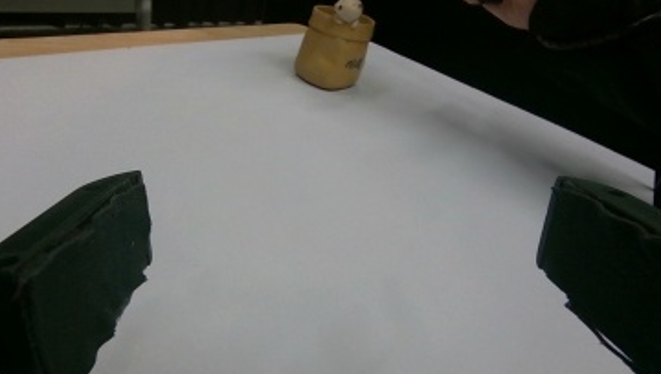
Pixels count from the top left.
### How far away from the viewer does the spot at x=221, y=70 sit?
42.1 cm

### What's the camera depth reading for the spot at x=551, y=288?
28.0 cm

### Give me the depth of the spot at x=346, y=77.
45.6 cm

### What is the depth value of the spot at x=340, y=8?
41.0 cm

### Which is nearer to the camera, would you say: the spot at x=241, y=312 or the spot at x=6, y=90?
the spot at x=241, y=312

